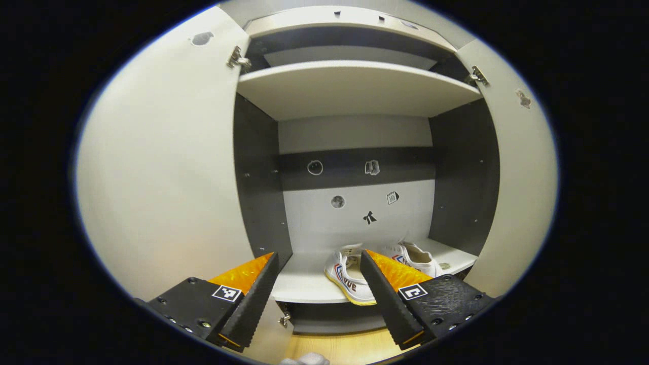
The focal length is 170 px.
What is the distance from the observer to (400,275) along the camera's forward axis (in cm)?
9.0

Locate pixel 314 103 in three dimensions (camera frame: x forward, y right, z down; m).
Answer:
(0.316, -0.019, -0.202)

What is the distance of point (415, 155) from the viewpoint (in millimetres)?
426

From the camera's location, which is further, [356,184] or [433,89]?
[356,184]

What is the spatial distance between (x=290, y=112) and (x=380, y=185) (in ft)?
1.078

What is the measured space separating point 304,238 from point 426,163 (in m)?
0.458

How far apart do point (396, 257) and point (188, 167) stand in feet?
1.339

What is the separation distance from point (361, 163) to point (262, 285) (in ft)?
1.322

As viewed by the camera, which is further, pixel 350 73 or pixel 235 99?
pixel 350 73

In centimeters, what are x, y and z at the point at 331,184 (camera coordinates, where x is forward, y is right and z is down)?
(44.2, 2.2, -0.1)

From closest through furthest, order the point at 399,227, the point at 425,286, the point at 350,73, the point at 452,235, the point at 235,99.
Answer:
the point at 425,286, the point at 235,99, the point at 350,73, the point at 452,235, the point at 399,227

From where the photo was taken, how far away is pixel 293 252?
0.477 metres

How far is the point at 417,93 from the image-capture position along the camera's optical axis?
0.238m

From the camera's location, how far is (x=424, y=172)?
43.2cm

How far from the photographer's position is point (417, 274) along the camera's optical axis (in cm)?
8.8

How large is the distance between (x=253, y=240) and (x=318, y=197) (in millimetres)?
255

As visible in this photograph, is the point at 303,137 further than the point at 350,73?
Yes

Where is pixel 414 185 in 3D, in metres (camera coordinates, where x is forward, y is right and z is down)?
(0.439, 0.277, 0.002)

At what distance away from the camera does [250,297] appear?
65mm

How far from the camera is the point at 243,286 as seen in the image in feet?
0.251

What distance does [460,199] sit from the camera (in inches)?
11.96

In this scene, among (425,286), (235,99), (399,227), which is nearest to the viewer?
(425,286)

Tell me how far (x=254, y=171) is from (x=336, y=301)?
0.997 feet
